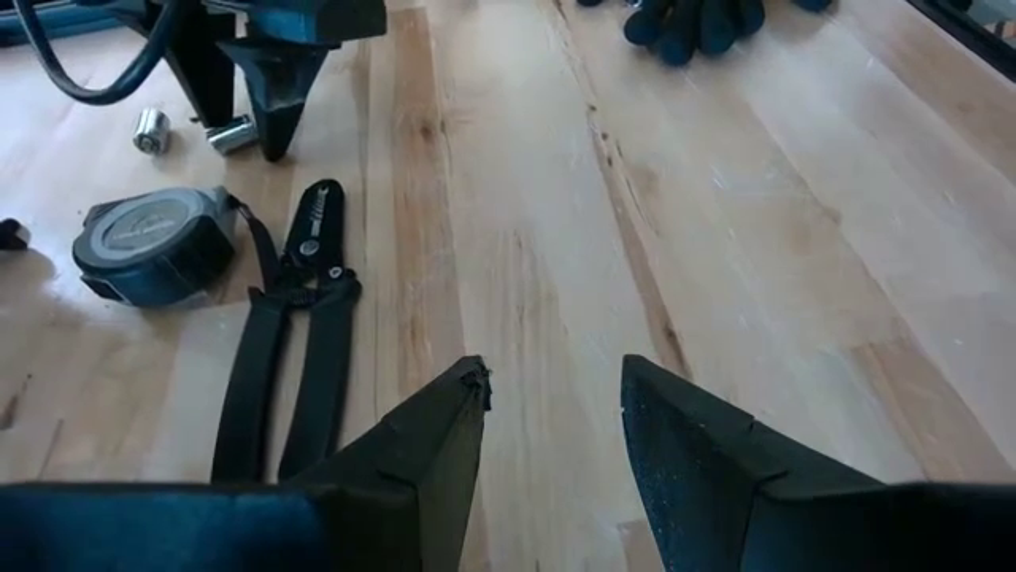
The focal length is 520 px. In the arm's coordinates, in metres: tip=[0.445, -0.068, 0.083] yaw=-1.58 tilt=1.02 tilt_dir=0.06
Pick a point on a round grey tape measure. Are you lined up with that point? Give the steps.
Round grey tape measure: pixel (153, 245)
Going straight down, the gripper lands at: (571, 501)
Gap right in the image ≈ -0.175 m
Gap up in the image ≈ 0.103 m
Image right, in the arm's axes = (cos(yaw), sin(yaw)) = (cos(-1.58), sin(-1.58)) = (-0.009, -1.000)
Image up, in the arm's axes = (-sin(yaw), cos(yaw)) = (1.000, -0.009)
Move = gap right · image right + gap up · image up = -0.175 · (-0.009, -1.000) + 0.103 · (1.000, -0.009) = (0.105, 0.174) m
Target = tip + move = (0.445, -0.068) + (0.105, 0.174) = (0.550, 0.106) m
Length of the move = √(0.105² + 0.174²) = 0.203 m
Lined up (within 0.02 m)? 0.203 ≥ 0.02, so no
